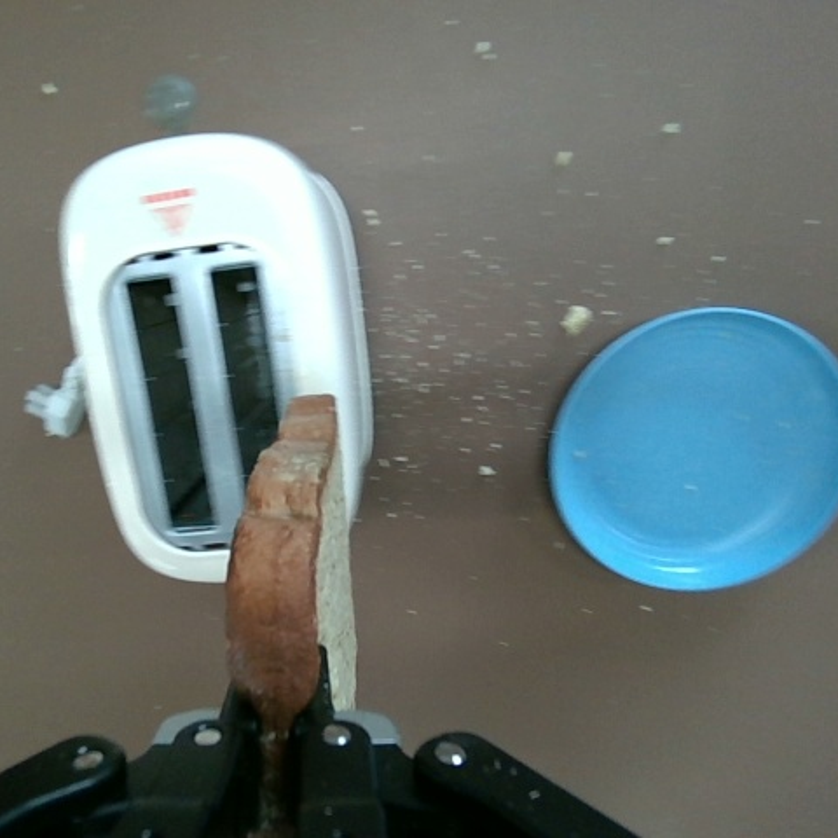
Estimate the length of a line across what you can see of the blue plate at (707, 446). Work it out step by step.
True span ≈ 19.6 cm
Edge pixels: (707, 309), (707, 589)
Apparent span = 589 - 309 = 280 px
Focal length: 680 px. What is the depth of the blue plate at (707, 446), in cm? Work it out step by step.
Depth = focal length × true span / apparent span = 680 × 19.6 / 280 = 47.6 cm
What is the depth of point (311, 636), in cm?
12.4
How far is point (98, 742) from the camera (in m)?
0.11
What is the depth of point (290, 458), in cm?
16.0
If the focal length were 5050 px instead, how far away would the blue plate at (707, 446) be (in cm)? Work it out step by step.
Depth = focal length × true span / apparent span = 5050 × 19.6 / 280 = 353.5 cm
